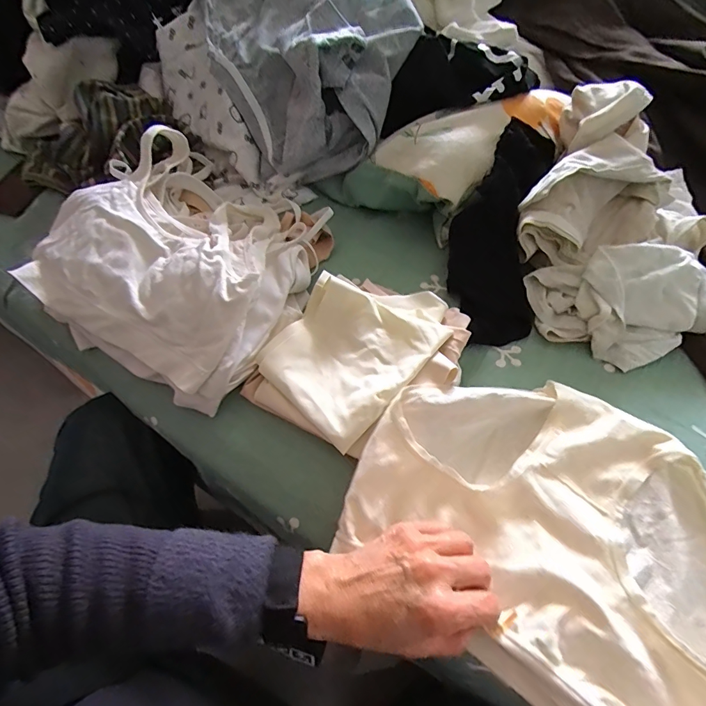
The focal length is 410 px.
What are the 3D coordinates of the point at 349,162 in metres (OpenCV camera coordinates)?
(-0.004, -0.236, 0.511)

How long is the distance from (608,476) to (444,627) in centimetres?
19.0

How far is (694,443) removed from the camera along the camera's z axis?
1.178 feet

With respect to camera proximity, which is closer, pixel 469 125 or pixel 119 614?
pixel 119 614

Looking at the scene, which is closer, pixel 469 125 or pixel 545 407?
pixel 545 407

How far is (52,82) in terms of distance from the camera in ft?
1.877

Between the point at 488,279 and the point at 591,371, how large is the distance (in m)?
0.137

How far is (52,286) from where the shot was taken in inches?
16.67

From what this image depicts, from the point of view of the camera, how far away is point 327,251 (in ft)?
1.612

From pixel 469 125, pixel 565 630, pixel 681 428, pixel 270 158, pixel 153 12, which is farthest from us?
pixel 153 12

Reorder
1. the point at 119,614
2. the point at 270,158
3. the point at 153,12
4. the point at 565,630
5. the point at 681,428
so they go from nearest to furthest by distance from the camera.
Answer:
the point at 119,614 → the point at 565,630 → the point at 681,428 → the point at 270,158 → the point at 153,12

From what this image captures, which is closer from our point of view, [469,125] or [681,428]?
[681,428]

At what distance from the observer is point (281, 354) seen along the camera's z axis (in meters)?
0.399

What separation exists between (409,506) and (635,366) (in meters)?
0.255

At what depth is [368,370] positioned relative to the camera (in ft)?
1.292

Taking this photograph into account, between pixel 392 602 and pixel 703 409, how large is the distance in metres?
0.327

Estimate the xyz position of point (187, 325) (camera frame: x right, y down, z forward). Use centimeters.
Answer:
(-15.7, -2.6, 39.2)

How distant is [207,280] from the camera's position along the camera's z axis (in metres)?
0.386

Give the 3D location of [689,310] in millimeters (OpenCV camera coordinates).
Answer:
(313, -39, 383)

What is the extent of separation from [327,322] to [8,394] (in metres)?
1.344

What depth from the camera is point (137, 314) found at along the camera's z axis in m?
0.413

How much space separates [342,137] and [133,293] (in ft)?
1.005

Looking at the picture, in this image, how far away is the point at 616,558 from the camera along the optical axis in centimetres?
31.8
